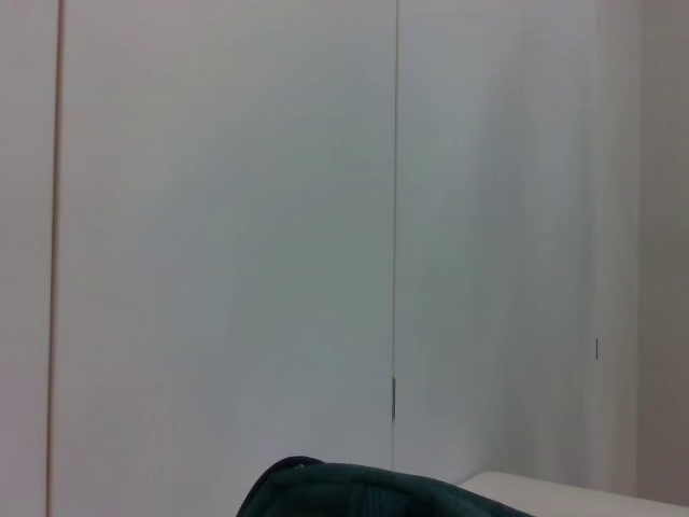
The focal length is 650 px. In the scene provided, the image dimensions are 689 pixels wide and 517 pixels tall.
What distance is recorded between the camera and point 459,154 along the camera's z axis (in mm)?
804

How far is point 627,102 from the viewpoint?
146.6cm

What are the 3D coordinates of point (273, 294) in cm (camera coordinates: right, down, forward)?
(-5.2, 2.7, 53.6)

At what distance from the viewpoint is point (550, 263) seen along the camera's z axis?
106.8 cm

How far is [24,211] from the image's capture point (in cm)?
37.0

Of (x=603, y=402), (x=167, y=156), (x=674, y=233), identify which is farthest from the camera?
(x=674, y=233)

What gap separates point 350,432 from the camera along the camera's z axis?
62.3cm

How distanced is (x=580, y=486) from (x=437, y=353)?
0.62 m

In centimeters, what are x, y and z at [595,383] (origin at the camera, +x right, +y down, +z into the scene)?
(49.4, 23.4, 126.5)

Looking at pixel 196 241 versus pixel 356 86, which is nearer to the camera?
pixel 196 241

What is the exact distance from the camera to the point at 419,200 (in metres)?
0.73

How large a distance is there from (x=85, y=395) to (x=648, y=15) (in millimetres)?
1640

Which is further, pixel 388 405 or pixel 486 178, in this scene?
pixel 486 178

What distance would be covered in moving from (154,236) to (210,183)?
0.06 meters

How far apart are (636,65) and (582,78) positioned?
16.85 inches

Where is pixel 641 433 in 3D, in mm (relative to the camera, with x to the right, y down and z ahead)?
(712, 403, 1554)

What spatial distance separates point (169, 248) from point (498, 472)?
0.64 metres

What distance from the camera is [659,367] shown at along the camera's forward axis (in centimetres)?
154.3

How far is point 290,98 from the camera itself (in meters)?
0.55

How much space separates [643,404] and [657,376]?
0.244 ft

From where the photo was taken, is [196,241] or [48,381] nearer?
[48,381]

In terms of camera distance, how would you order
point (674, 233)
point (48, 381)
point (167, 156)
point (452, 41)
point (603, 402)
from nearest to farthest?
1. point (48, 381)
2. point (167, 156)
3. point (452, 41)
4. point (603, 402)
5. point (674, 233)

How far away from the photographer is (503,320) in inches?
35.98
